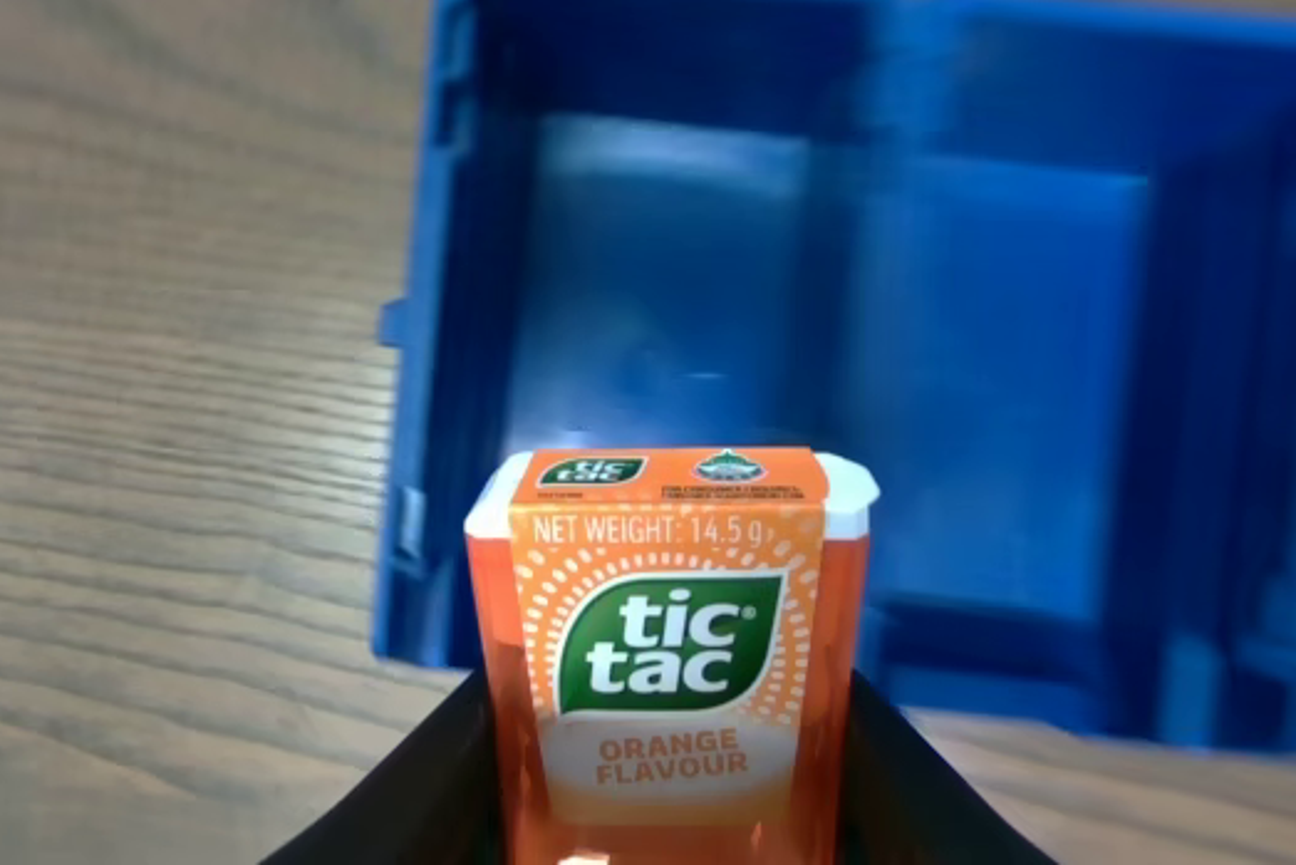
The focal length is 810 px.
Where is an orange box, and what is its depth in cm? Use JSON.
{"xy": [667, 558], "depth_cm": 7.0}
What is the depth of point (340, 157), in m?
0.244
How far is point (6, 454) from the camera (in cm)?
24.5
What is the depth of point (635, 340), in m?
0.245
